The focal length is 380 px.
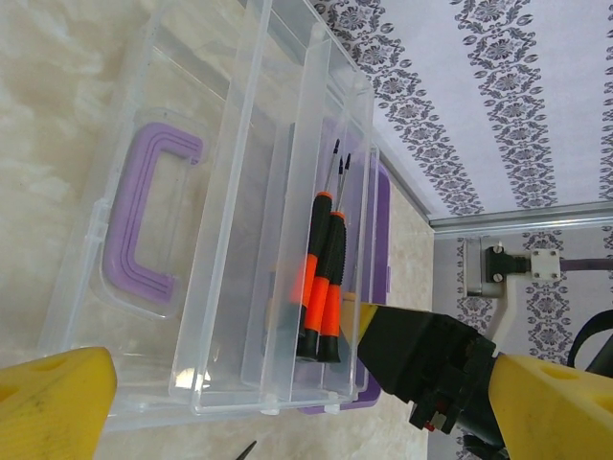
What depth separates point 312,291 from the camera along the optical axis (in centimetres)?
22.6

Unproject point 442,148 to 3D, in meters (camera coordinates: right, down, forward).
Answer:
(0.238, -0.143, 0.630)

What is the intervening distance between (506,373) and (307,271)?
142 mm

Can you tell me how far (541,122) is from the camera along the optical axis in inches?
21.25

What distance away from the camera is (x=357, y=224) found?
0.26 meters

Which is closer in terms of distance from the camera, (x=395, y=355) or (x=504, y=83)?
(x=395, y=355)

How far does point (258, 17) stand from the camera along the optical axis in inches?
7.74

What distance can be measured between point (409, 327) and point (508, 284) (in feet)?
0.22

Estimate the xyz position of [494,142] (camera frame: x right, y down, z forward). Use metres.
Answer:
(0.310, -0.145, 0.596)

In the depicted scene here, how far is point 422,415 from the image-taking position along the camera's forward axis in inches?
8.75

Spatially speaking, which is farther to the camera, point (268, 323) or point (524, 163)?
point (524, 163)

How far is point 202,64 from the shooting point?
0.32m

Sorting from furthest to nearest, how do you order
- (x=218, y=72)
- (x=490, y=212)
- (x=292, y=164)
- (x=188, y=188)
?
(x=490, y=212) → (x=218, y=72) → (x=188, y=188) → (x=292, y=164)

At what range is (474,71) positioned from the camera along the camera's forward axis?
1.553 feet

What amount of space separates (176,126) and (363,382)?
0.25 meters

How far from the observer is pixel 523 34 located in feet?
1.37

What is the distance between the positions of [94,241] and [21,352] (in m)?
0.07
